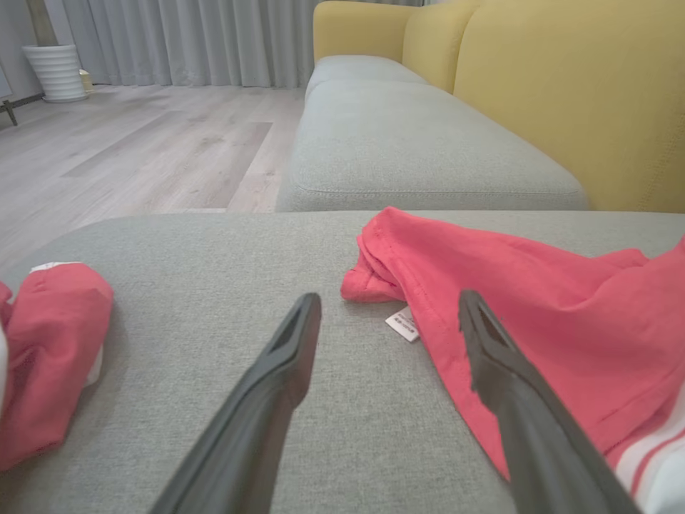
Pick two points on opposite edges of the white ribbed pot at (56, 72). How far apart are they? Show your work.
True span: about 29.7 cm
Edge pixels: (36, 77), (79, 67)
Span in the image = sqrt((79 - 36)^2 + (77 - 67)^2) = 44 px
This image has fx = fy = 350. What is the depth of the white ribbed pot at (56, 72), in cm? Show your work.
Depth = focal length * true span / span in the image = 350 * 29.7 / 44 = 236.2 cm
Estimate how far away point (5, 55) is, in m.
2.156
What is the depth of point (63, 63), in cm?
237.7
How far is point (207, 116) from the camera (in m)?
2.254
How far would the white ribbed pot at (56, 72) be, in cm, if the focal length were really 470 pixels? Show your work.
Depth = focal length * true span / span in the image = 470 * 29.7 / 44 = 317.2 cm
